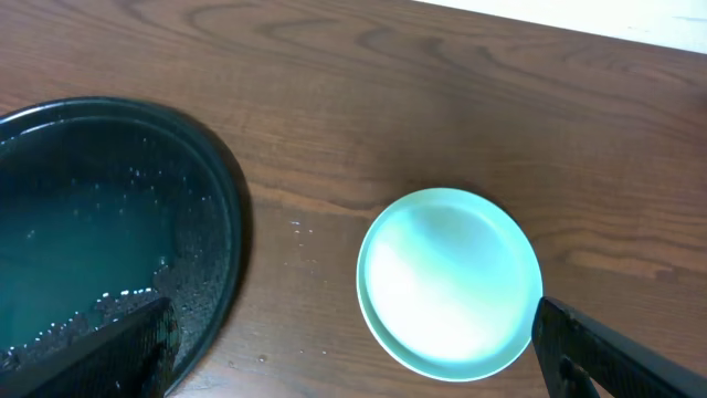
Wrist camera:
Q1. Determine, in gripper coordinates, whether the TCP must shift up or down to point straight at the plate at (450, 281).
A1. down

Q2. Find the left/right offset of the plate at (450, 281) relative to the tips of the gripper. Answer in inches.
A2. right 4.0 in

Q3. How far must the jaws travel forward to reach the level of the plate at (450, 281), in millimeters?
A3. around 229 mm

